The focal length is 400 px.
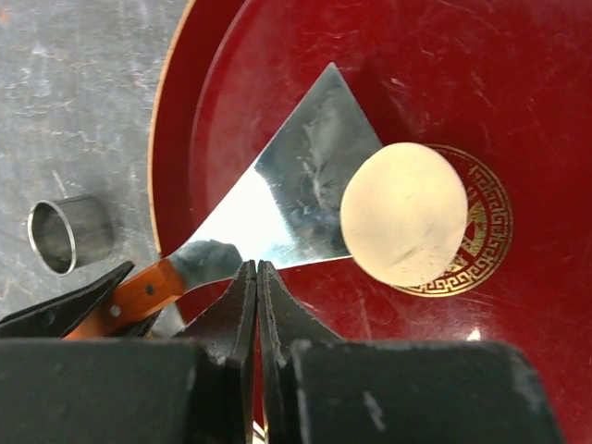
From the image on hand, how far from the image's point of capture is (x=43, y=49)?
29.4 cm

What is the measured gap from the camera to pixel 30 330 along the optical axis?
16.3 cm

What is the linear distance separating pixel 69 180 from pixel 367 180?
0.263 m

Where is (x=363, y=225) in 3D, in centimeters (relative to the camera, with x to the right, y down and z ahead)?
(2.7, 0.1, 16.6)

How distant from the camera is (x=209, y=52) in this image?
0.211 metres

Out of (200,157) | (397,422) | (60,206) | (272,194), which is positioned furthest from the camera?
(60,206)

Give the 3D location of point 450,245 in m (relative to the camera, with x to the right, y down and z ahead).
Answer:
(0.058, 0.009, 0.157)

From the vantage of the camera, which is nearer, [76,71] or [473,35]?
[473,35]

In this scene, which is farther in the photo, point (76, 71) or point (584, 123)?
point (76, 71)

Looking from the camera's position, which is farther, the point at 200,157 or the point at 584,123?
the point at 200,157

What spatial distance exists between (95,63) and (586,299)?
1.012 ft

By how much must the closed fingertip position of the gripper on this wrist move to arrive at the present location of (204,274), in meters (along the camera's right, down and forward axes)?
(-0.034, 0.010, 0.060)

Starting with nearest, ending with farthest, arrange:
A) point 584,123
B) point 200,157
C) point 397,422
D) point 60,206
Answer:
point 397,422 → point 584,123 → point 200,157 → point 60,206

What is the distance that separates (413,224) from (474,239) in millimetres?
36

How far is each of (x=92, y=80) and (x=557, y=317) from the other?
307mm

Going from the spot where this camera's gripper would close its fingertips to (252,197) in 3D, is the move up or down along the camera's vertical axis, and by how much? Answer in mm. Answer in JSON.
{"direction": "up", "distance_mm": 30}

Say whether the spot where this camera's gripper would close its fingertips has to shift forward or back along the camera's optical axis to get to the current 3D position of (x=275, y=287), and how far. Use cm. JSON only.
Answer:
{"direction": "back", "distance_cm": 3.5}

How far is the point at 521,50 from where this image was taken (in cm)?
15.6

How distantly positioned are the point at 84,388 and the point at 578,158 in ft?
0.581

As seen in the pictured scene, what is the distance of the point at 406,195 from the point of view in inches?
6.22

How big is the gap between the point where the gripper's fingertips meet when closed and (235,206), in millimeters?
60

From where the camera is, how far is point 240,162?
0.226 meters

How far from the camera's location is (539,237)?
0.166 m

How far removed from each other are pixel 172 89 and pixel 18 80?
0.206 meters

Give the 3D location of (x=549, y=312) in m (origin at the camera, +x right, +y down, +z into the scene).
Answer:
(0.102, 0.037, 0.170)

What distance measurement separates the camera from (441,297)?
190 mm

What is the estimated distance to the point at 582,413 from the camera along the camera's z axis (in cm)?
17.2
